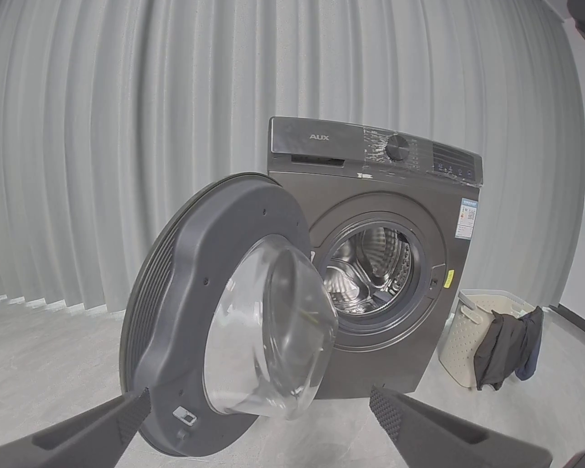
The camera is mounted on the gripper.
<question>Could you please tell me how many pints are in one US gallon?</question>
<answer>8 US pints</answer>
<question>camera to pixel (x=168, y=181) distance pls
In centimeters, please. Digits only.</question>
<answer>96.4</answer>
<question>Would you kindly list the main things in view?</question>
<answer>Washing machine, laundry basket, dark clothes, curtains, gripper fingers</answer>
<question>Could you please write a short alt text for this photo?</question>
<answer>A dark grey front-loading appliance stands with its round door open in front of pale curtains.</answer>
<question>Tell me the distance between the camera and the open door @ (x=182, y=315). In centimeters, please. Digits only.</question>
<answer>18.7</answer>
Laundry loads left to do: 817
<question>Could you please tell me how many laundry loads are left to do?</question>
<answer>817 loads</answer>
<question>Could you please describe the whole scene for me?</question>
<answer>A dark grey washing machine stands on a pale floor with its round door swung open, showing a shiny metal drum. To its right is a light-coloured basket with dark clothes hanging over the side, and long pale grey curtains cover the background. Two dark gripper fingers reach in from the bottom corners.</answer>
